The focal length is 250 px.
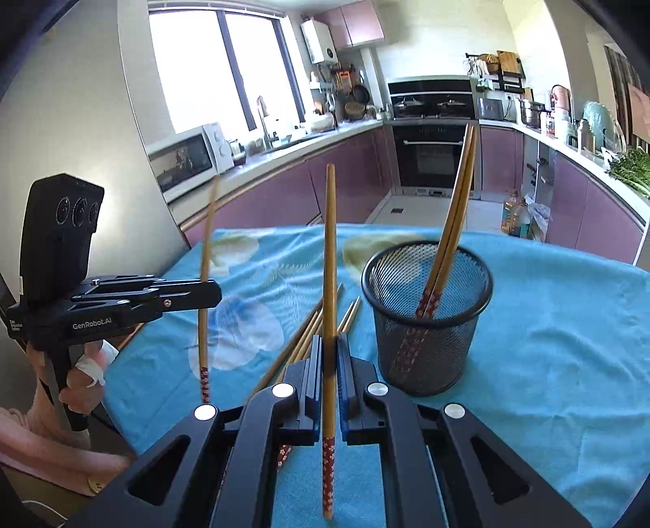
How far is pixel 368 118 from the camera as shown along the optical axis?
220.1 cm

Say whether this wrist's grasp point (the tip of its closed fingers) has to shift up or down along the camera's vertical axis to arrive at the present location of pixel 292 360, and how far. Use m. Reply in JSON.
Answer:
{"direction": "down", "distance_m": 0.043}

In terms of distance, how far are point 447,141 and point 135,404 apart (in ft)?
8.20

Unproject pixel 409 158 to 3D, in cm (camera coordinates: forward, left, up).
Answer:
(208.0, -79.8, 117.2)

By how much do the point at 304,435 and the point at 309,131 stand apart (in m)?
2.24

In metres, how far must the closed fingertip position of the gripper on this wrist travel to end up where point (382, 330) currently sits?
0.05

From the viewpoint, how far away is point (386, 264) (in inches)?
7.33

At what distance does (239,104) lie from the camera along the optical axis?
1417 millimetres

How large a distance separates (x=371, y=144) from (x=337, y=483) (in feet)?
7.26

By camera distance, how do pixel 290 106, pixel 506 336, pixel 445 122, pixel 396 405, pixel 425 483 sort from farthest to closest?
1. pixel 290 106
2. pixel 445 122
3. pixel 506 336
4. pixel 396 405
5. pixel 425 483

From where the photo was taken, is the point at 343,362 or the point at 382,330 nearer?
the point at 343,362

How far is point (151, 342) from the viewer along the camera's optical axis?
30.8cm

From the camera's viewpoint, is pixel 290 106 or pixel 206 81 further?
pixel 290 106

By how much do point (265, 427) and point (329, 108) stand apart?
2.59m

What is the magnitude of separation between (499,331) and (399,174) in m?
2.39

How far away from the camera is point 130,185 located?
1.338 ft

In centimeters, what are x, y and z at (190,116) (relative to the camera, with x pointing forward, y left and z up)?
(113.0, 84.1, 102.1)

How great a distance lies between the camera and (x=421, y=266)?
190 millimetres

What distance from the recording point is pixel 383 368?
0.20m

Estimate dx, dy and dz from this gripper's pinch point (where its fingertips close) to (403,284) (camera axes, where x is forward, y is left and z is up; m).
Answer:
(0.066, -0.061, 0.033)

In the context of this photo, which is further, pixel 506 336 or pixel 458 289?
pixel 506 336

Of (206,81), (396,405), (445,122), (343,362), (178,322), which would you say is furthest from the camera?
(445,122)

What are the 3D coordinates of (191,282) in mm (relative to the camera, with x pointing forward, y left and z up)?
(156, 94, -1)

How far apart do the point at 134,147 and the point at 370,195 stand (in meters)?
1.78

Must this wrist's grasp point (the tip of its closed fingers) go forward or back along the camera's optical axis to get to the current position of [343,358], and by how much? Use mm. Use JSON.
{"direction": "back", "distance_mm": 30}

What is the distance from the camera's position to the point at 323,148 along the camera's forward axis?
124.5 cm

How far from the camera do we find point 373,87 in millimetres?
2125
